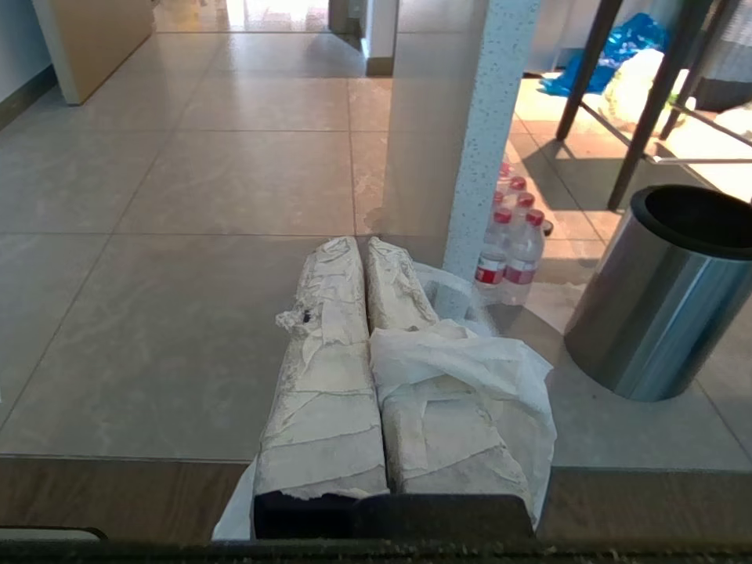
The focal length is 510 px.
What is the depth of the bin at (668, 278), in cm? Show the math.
Physical size ≈ 37.6 cm
Edges: (597, 382), (727, 194)
Apparent size = sqrt((727 - 597)^2 + (382 - 194)^2) = 229 px
Distance from the camera = focal length * physical size / apparent size = 510 * 37.6 / 229 = 83.7 cm
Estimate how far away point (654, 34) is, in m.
1.91
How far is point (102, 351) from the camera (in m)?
0.98
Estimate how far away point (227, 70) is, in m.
2.23
